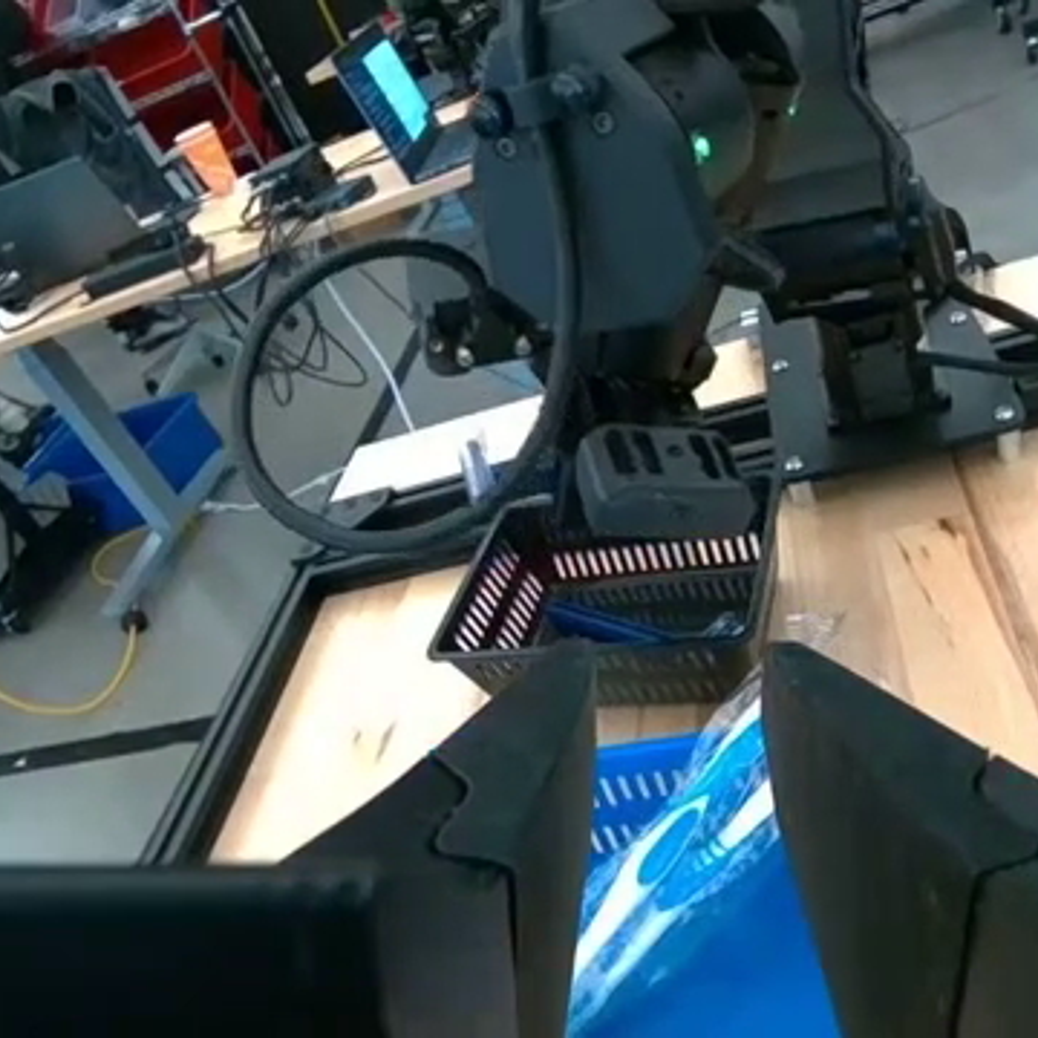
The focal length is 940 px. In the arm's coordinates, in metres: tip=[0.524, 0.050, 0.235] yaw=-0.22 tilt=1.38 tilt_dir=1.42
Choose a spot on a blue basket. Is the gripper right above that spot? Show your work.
Blue basket: at (742, 961)
Where the gripper would land: below the image
Offset right in the image: about -0.038 m
Offset up in the image: about 0.112 m
Image right, in the arm's axes = (cos(yaw), sin(yaw)) = (cos(-0.22), sin(-0.22)) = (0.976, -0.218)
Image up, in the arm's axes = (-sin(yaw), cos(yaw)) = (0.218, 0.976)
Move = offset right * image right + offset up * image up = -0.038 * (0.976, -0.218) + 0.112 * (0.218, 0.976) = (-0.013, 0.118) m
Goal = tip + move = (0.524, 0.050) + (-0.013, 0.118) = (0.511, 0.168) m
Length of the move = sqrt((-0.013)^2 + 0.118^2) = 0.119 m
Lined up (within 0.02 m)? 0.119 >= 0.02, so no
